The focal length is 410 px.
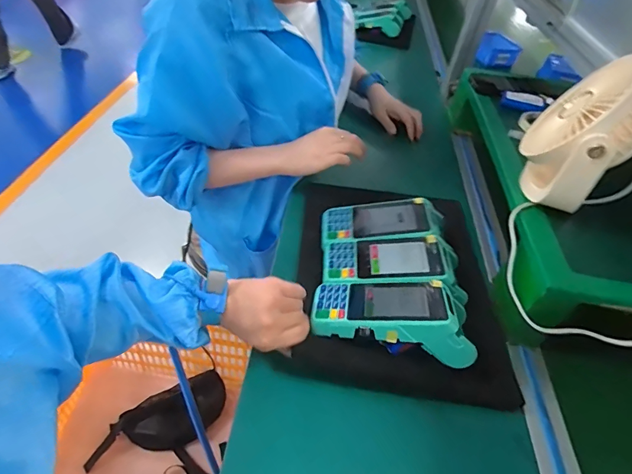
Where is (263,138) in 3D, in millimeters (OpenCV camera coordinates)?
(-84, -156, 634)

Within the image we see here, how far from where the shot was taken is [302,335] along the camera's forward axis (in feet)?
1.376

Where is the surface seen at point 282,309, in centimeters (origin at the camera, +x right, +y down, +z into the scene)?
(-3.6, 7.5, 41.7)

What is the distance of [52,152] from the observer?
1833mm

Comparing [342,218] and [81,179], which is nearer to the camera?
[342,218]

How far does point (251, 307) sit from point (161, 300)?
9.0 cm

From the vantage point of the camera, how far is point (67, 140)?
1892 millimetres

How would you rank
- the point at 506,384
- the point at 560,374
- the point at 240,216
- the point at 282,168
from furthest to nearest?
the point at 240,216
the point at 282,168
the point at 560,374
the point at 506,384

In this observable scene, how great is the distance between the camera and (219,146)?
62.7 cm

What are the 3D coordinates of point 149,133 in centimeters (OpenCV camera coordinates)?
(-25.0, -15.4, 58.6)

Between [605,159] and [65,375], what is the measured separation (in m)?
0.562

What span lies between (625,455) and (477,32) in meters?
0.786

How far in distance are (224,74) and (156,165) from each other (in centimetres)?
16.8

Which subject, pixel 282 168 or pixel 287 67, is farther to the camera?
pixel 282 168

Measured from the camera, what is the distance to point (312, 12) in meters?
0.620

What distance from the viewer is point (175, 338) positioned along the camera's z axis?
399 millimetres

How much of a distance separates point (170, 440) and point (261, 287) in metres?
0.796

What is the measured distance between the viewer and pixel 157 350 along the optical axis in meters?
1.070

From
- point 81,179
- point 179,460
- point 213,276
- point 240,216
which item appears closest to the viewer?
point 213,276

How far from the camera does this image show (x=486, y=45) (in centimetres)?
124.1

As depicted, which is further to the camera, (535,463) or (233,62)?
(233,62)

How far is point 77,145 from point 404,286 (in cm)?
193.7

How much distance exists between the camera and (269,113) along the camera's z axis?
0.597 metres
